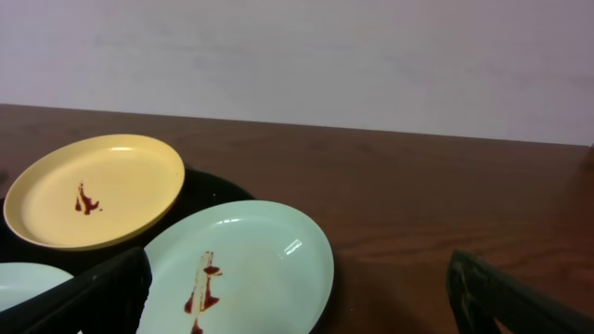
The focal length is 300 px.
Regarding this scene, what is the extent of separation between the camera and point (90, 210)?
33.9 centimetres

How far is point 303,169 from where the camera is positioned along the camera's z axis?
18.64 inches

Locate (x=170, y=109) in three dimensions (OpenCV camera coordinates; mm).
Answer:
(-250, -115, 606)

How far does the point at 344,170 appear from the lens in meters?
0.48

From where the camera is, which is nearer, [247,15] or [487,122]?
[247,15]

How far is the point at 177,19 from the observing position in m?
0.52

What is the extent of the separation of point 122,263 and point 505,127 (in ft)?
2.34

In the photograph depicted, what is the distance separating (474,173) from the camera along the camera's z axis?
49.4 cm

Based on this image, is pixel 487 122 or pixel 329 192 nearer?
pixel 329 192

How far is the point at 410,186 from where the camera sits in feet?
1.48

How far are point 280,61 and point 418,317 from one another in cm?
45.2

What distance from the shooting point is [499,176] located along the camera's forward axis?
48.7 cm

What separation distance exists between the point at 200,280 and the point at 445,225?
0.29 metres

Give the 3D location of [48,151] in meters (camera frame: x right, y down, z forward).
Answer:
(-0.392, -0.022, 0.475)

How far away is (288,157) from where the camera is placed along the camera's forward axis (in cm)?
50.3

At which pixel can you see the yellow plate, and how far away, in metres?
(97, 190), 0.361 metres

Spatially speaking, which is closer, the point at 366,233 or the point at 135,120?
the point at 366,233

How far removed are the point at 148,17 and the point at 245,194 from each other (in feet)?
1.23
